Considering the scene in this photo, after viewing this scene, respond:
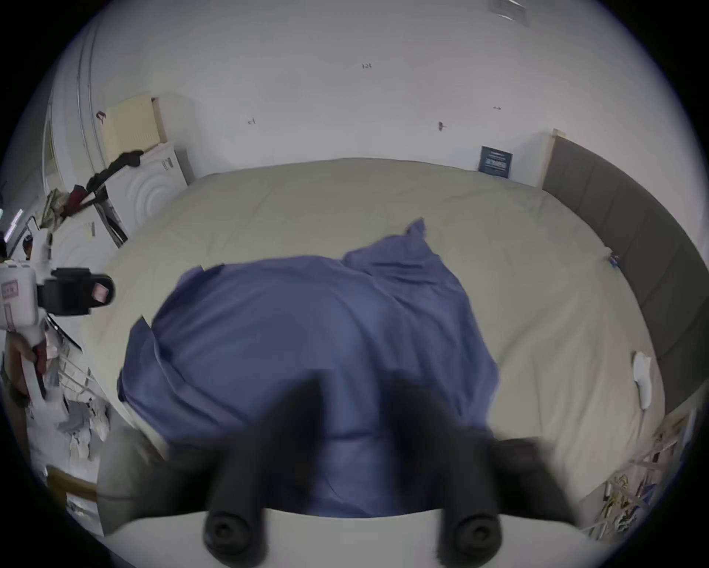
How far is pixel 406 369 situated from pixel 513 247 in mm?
389

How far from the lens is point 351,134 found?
33.38 inches

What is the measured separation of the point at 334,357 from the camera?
25.6 cm

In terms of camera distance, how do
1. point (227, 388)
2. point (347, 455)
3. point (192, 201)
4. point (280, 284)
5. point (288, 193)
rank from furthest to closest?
point (192, 201) → point (288, 193) → point (280, 284) → point (227, 388) → point (347, 455)

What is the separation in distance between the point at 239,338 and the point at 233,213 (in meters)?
0.461

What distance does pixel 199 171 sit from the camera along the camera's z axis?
108.0cm

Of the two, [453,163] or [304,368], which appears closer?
[304,368]

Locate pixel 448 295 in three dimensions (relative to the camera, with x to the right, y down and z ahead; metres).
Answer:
(0.148, 0.017, 0.311)

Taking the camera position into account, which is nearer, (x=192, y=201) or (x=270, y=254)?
(x=270, y=254)

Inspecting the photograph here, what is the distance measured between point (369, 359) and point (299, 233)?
322mm

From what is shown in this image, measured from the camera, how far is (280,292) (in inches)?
13.07

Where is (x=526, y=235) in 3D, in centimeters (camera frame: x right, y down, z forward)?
(44.8, -12.9, 41.7)

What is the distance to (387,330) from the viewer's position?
0.277 metres

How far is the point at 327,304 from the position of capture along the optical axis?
0.308 meters

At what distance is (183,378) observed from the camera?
231 mm

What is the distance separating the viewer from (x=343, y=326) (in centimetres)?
28.4

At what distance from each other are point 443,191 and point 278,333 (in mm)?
612

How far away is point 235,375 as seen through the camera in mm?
242

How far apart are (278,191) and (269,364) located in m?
0.588

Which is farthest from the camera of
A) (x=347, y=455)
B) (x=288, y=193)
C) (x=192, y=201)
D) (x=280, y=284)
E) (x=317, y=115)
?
(x=317, y=115)

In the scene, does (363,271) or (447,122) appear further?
(447,122)

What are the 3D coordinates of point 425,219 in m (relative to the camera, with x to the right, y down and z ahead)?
(0.169, -0.156, 0.470)

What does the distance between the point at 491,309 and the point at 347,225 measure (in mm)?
340
